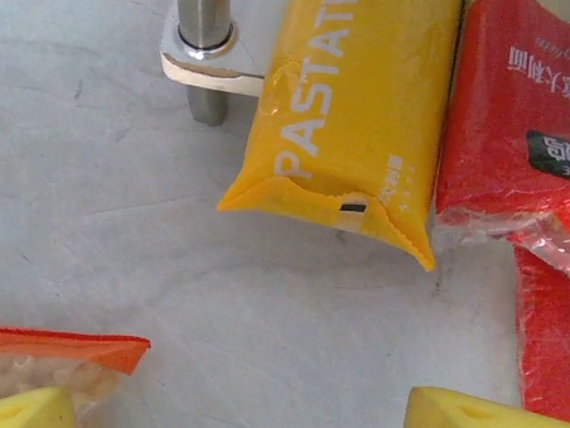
- To centre the red pack @ (536,168) by extending the frame, which side should I extend, right or left?
- right
- Which direction, right or left as seen in the image, should the yellow spaghetti pack @ (342,147) be nudged to get it farther from the red pack @ (536,168)?
- left
